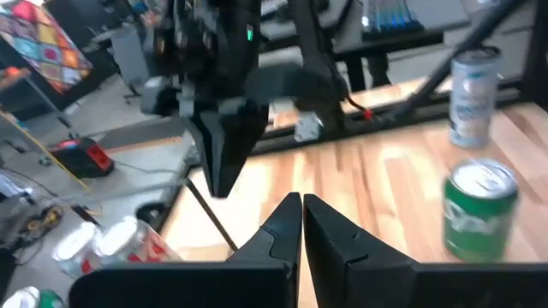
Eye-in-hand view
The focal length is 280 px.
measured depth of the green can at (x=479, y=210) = 27 cm
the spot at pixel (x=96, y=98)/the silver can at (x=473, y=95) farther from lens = The spot at pixel (x=96, y=98)
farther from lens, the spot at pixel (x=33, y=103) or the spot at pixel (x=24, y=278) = The spot at pixel (x=33, y=103)
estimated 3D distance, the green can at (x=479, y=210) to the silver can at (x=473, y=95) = 22 cm
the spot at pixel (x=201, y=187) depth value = 63 cm
